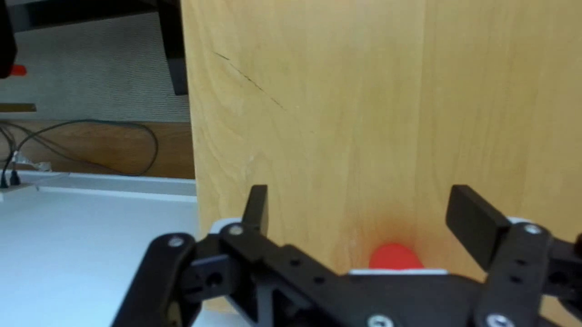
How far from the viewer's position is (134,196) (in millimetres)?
1132

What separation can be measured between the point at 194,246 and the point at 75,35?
1.53 meters

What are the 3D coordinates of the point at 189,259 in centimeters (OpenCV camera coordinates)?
(-3.2, 2.9, 10.3)

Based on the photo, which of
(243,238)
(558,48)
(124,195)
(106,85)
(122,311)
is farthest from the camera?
(106,85)

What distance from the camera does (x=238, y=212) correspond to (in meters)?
0.43

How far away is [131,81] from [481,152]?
1295 millimetres

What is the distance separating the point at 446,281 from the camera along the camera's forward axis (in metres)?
0.09

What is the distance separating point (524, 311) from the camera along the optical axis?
71 millimetres

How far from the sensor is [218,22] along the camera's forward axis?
0.38 metres

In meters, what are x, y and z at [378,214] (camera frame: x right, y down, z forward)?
(0.102, 0.059, 0.396)

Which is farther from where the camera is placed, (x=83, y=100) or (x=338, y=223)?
(x=83, y=100)

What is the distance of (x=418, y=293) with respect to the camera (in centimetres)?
8.8

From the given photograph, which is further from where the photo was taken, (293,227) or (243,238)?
(293,227)

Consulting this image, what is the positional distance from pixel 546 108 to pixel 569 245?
11.34 inches

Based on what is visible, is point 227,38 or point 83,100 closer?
point 227,38

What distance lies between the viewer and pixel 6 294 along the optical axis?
61.5cm

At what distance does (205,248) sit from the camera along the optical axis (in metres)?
0.11

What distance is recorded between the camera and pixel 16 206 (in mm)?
1048

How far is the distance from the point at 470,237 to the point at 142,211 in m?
1.00

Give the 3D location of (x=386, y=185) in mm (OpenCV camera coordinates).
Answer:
(108, 23, 387)

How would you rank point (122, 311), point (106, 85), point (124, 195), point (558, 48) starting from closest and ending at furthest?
point (122, 311) < point (558, 48) < point (124, 195) < point (106, 85)

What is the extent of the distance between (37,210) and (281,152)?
3.235 feet

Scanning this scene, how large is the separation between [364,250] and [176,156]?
1084mm
